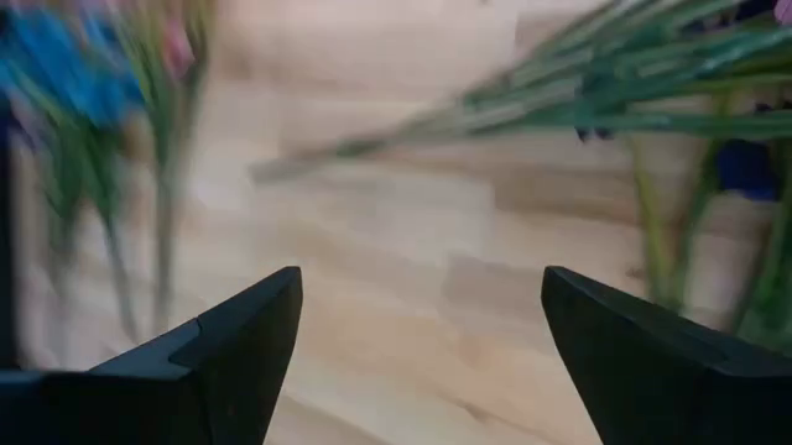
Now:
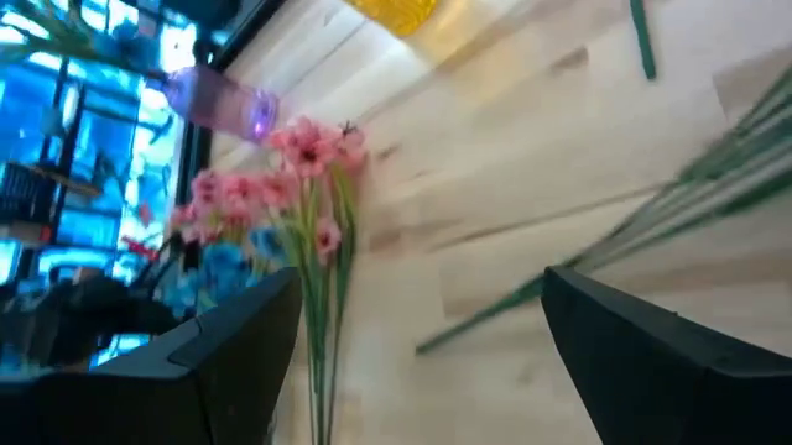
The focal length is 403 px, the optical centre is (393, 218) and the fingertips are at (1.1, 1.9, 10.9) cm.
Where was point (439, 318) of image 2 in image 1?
[274, 151]
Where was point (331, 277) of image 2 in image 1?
[178, 92]
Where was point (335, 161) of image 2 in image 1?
out of view
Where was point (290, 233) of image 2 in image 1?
[127, 26]
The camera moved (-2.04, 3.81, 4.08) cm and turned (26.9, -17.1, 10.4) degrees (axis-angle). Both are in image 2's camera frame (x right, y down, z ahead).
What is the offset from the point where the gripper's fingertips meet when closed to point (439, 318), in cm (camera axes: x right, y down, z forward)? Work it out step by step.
In image 1: (274, 151)
Lens distortion: small
With the camera's turn undone = (274, 151) rotated by (-26.9, 17.1, -10.4) degrees = (404, 356)
Parallax in y = 356 - 318 = 38 px
Pixels from centre = 356 - 218 = 138 px
Depth = (focal length · move down - pixels from centre · move ahead) / parallax = (403 · 3.81 - 138 · 4.08) / 38 = (1535.43 - 563.04) / 38 = 972.39 / 38 = 25.6 cm
Right of the camera = (x - centre x) · depth / focal length = (439 - 393) · 25.6 / 403 = 2.9 cm
Down from the camera = (y - centre y) · depth / focal length = (318 - 218) · 25.6 / 403 = 6.4 cm
Offset = (right, down, depth) - fingertips = (2.9, 6.4, 25.6) - (1.1, 1.9, 10.9) = (1.8, 4.5, 14.7) cm
Would closing now pinch that exact spot? no
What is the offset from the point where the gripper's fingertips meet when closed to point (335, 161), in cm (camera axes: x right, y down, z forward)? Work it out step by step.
In image 1: out of view, so can't triangulate
Estimated depth ≈ 32.2 cm
Right of the camera = (x - centre x) · depth / focal length = (335 - 393) · 32.2 / 403 = -4.6 cm
Down from the camera = (y - centre y) · depth / focal length = (161 - 218) · 32.2 / 403 = -4.6 cm
Offset = (right, down, depth) - fingertips = (-4.6, -4.6, 32.2) - (1.1, 1.9, 10.9) = (-5.7, -6.5, 21.3) cm
Would closing now pinch that exact spot? no
